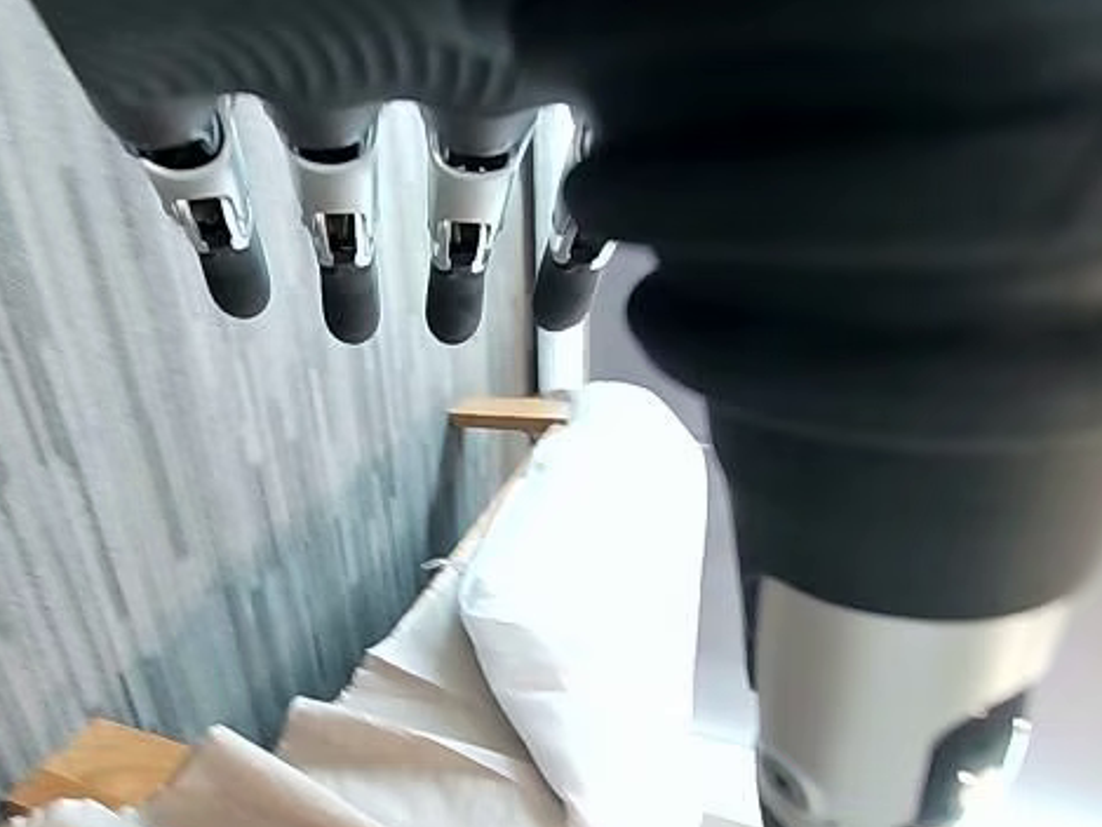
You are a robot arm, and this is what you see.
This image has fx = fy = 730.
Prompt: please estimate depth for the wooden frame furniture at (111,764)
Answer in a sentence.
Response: The photo places the wooden frame furniture at (111,764) at a depth of 75.1 centimeters.

